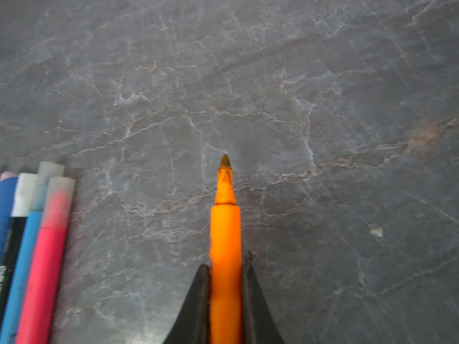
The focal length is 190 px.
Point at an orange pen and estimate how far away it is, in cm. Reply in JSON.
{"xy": [225, 247], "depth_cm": 8.3}
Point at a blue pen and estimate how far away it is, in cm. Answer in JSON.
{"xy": [49, 169], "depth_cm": 15.9}
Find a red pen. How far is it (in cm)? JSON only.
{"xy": [34, 328], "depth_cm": 12.6}
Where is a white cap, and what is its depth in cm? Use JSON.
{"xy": [26, 178], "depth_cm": 15.4}
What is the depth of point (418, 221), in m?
0.10
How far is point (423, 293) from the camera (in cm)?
9.4
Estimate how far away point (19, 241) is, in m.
0.14
